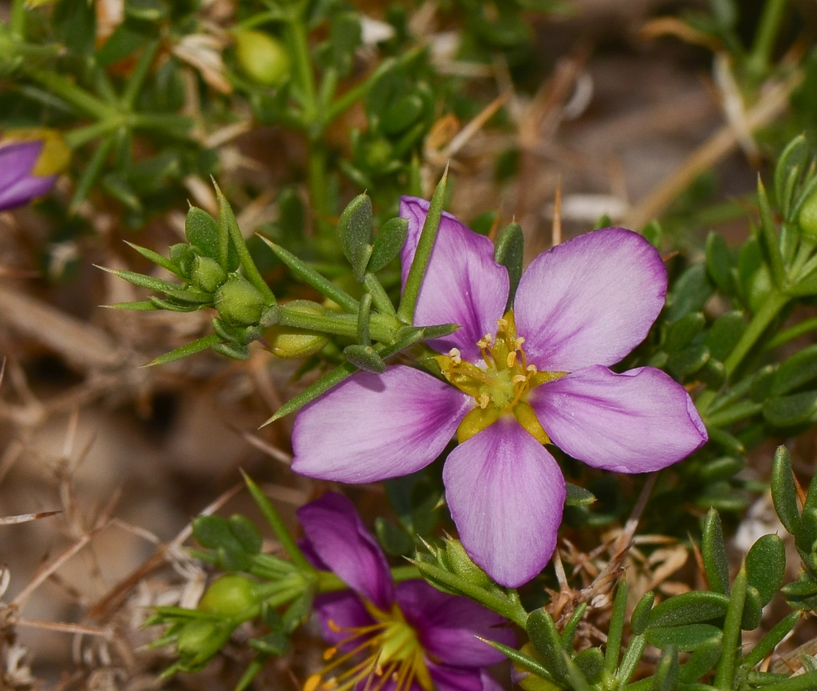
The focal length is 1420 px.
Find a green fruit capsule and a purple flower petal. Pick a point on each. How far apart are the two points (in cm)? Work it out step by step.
Green fruit capsule: at (296, 336), depth ≈ 7.9 cm
Purple flower petal: at (377, 425), depth ≈ 8.0 cm
Gap across the image ≈ 0.7 cm
Depth gap = 8.0 - 7.9 = 0.1 cm
Distance = sqrt(gap across the image^2 + depth gap^2) = sqrt(0.7^2 + 0.1^2) = 0.7 cm
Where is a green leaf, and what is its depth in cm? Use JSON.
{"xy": [422, 253], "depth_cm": 7.8}
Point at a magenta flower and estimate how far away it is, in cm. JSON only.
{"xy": [512, 389], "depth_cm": 8.5}
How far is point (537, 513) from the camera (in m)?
0.077
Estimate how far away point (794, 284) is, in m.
0.086
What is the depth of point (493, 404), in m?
0.085
